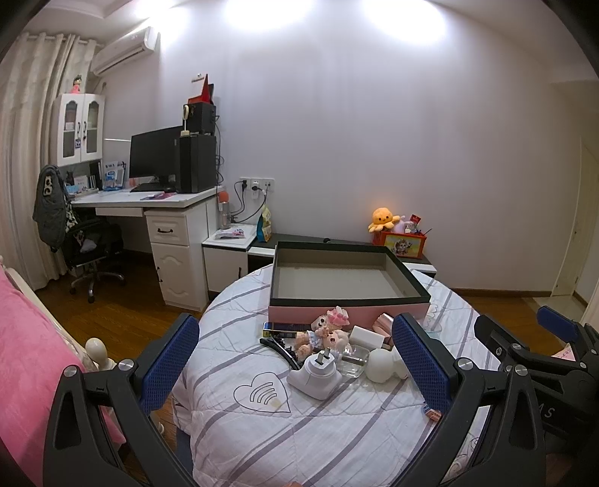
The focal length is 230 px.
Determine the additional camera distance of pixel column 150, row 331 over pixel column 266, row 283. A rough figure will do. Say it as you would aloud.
twenty-six inches
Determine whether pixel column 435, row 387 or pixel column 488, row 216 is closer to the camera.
pixel column 435, row 387
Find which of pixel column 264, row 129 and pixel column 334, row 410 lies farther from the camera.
pixel column 264, row 129
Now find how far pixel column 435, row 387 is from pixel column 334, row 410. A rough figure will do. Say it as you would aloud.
eight inches
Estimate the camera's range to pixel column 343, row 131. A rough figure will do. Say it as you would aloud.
fifty-five inches
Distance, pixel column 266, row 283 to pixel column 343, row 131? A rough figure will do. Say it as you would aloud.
fifty-one inches
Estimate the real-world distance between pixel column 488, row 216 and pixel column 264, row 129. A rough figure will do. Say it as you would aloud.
seventy-four inches
